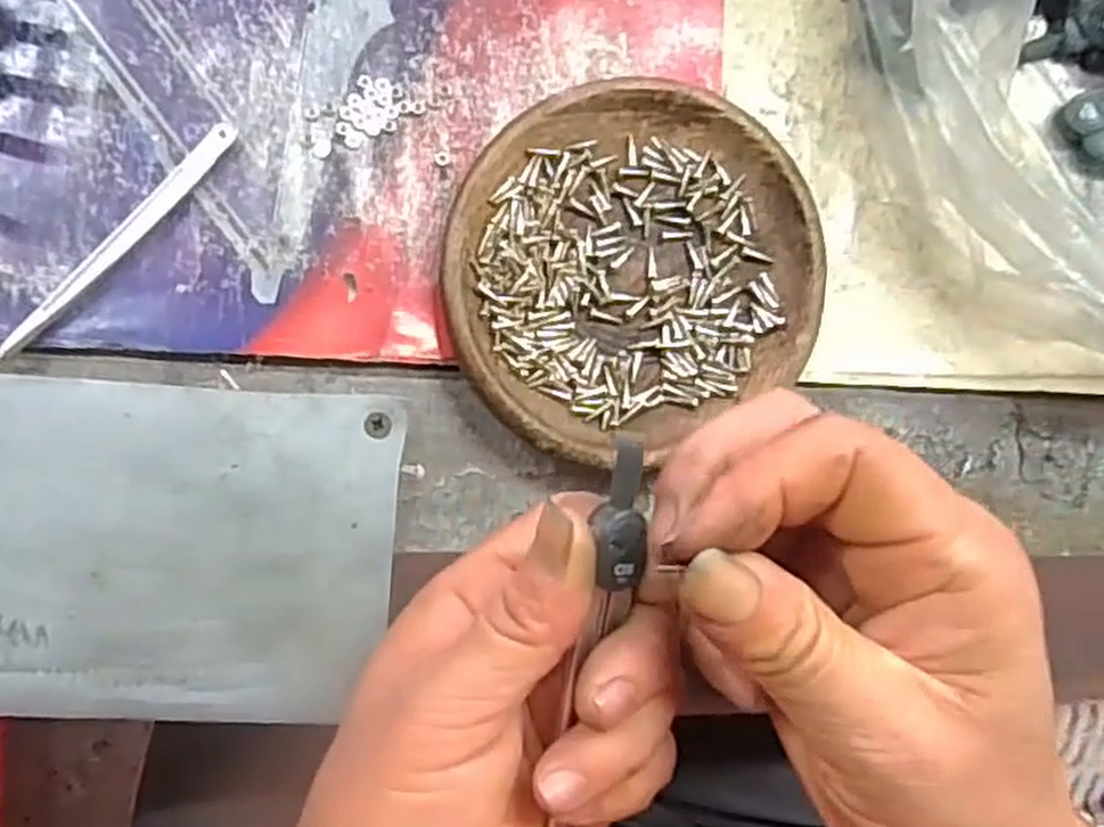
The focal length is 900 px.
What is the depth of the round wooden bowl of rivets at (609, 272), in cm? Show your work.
Opposite edges: (606, 79), (606, 467)
True size ≈ 11.9 cm
Size in pixels = 467 - 79 = 388 px
Distance = focal length × true size / size in pixels = 900 × 11.9 / 388 = 27.6 cm
